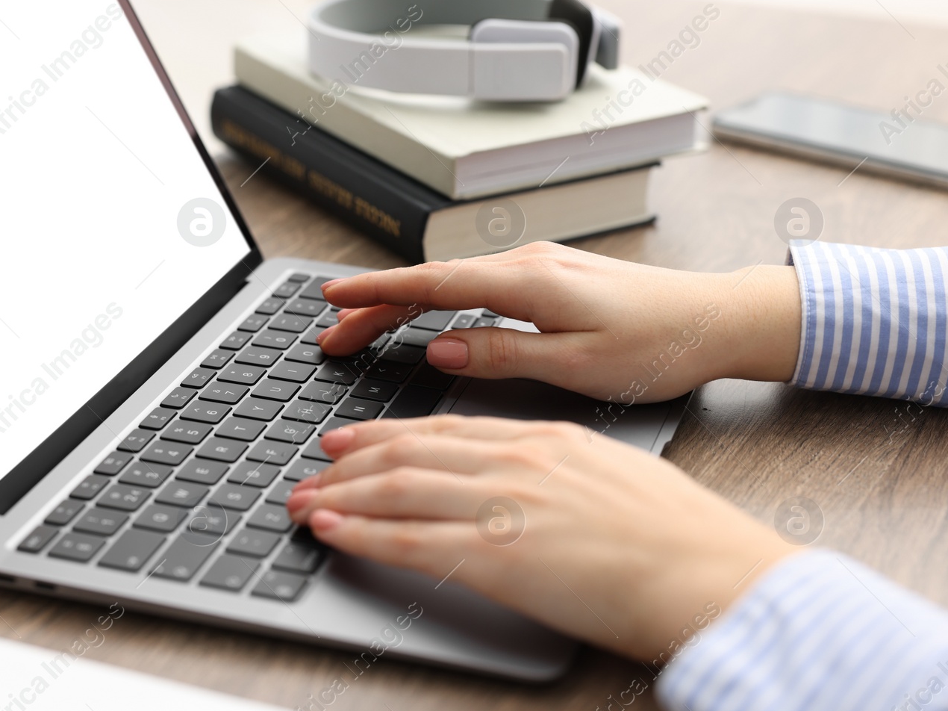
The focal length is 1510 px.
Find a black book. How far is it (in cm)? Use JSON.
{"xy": [411, 200], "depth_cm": 70.7}
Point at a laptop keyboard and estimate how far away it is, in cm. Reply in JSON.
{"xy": [243, 452], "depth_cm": 57.3}
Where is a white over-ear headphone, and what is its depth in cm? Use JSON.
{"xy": [475, 63], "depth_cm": 73.2}
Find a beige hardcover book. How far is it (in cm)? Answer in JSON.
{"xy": [482, 129], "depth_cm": 71.8}
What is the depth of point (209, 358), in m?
0.629
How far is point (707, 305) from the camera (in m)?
0.611
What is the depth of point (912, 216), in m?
0.748
